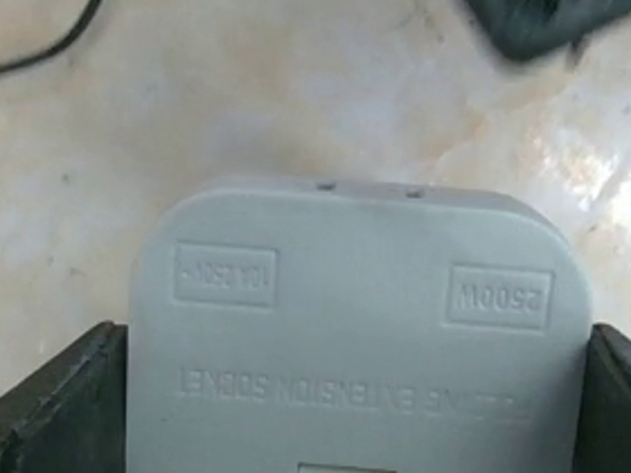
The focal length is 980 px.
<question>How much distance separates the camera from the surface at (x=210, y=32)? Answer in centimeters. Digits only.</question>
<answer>23.7</answer>
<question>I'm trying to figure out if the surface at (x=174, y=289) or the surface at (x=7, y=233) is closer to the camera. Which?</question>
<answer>surface at (x=174, y=289)</answer>
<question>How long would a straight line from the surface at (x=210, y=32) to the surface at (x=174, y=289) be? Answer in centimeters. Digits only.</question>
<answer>11.7</answer>
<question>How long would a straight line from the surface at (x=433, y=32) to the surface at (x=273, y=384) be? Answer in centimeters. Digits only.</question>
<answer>13.0</answer>
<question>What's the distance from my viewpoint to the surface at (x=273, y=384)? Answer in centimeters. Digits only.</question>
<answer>13.5</answer>
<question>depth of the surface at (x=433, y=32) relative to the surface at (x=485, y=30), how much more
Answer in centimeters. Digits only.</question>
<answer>14.4</answer>
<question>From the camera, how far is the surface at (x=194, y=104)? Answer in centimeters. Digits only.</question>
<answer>23.5</answer>
